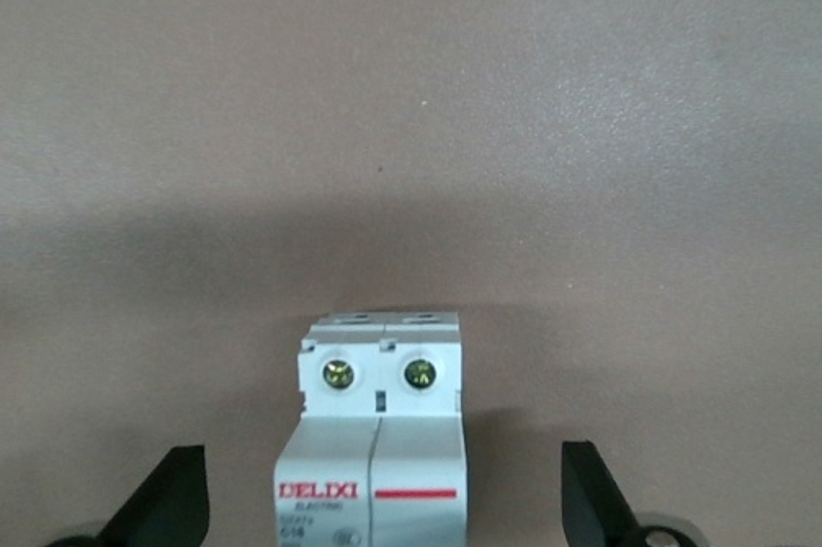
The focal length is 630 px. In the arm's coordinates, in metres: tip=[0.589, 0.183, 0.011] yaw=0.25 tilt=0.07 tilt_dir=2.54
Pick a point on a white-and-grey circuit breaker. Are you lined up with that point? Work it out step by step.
White-and-grey circuit breaker: pixel (378, 471)
Spot straight below the gripper: (383, 457)
Error right in the image ≈ 0.004 m
Error up in the image ≈ 0.016 m, after correcting for the viewing angle (in raw pixels, the point is below the landing spot)
Image right, in the arm's axes = (cos(yaw), sin(yaw)) = (cos(0.25), sin(0.25)) = (0.969, 0.247)
Image up, in the arm's axes = (-sin(yaw), cos(yaw)) = (-0.247, 0.969)
Move = error right · image right + error up · image up = 0.004 · (0.969, 0.247) + 0.016 · (-0.247, 0.969) = (0.000, 0.016) m
Target = tip + move = (0.589, 0.183) + (0.000, 0.016) = (0.589, 0.199) m
Length of the move = √(0.000² + 0.016²) = 0.016 m
Lined up (within 0.02 m)? 0.016 < 0.02, so yes
